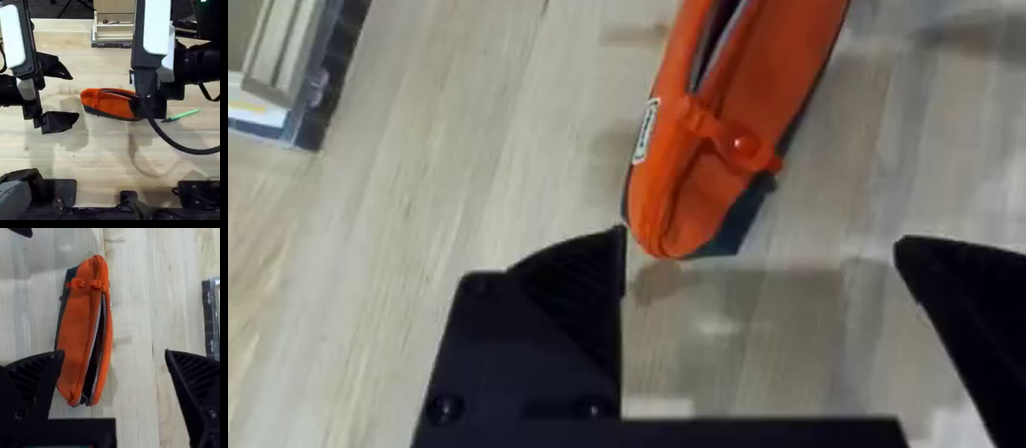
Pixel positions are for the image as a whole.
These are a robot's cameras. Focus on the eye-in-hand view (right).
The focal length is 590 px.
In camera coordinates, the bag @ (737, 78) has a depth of 28.9cm.
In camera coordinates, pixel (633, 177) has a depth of 31.4cm.
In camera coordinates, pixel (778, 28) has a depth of 29.8cm.
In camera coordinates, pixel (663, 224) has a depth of 30.1cm.
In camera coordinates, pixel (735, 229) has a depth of 33.7cm.
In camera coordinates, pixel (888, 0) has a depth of 36.0cm.
